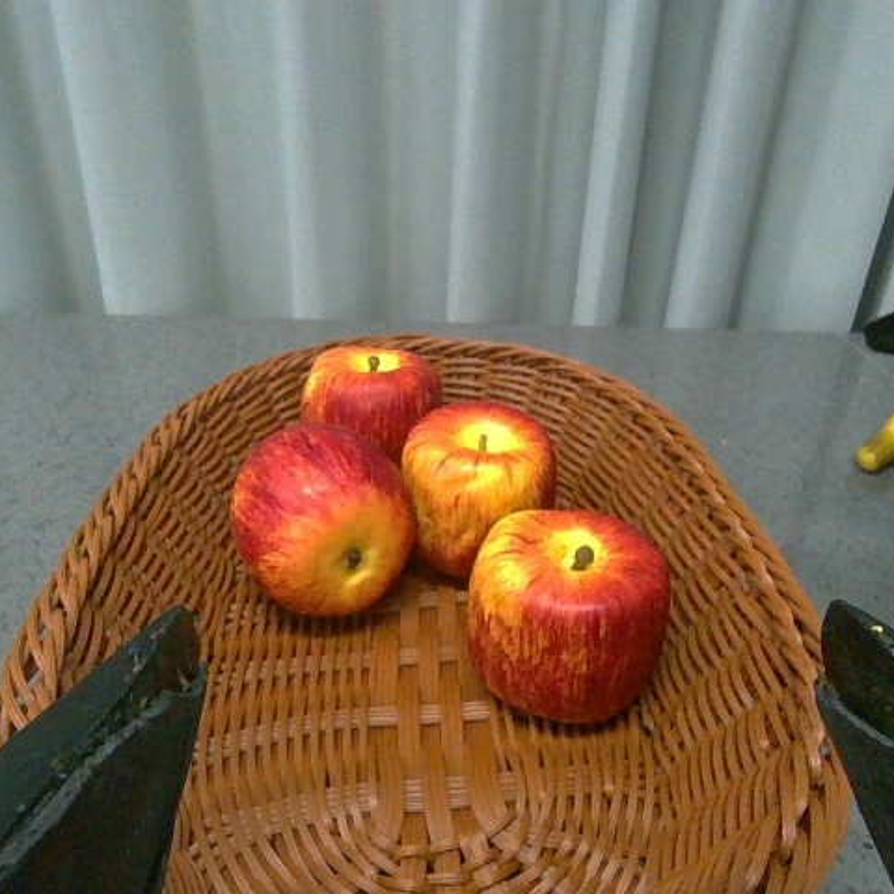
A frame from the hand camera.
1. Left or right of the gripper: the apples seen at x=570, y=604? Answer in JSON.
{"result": "right"}
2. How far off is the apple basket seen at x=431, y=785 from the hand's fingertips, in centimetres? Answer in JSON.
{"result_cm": 16.2}
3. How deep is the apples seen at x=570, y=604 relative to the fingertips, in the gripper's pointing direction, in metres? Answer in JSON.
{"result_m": 0.100}
